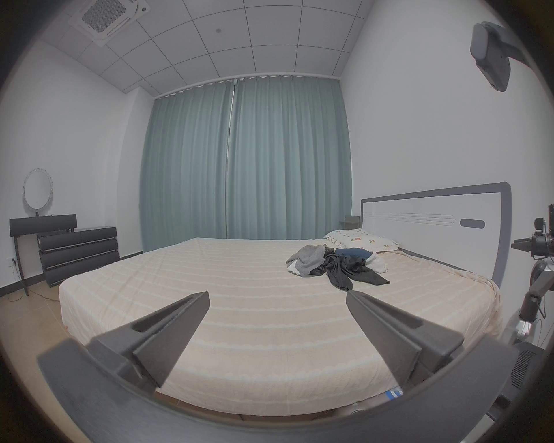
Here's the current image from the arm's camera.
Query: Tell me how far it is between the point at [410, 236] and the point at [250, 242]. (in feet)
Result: They're about 4.5 feet apart.
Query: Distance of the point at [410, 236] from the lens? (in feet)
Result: The depth is 2.8 feet.
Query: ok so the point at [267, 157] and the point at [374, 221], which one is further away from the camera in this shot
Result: The point at [267, 157], by depth.
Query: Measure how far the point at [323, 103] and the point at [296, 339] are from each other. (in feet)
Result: They're about 8.5 feet apart.
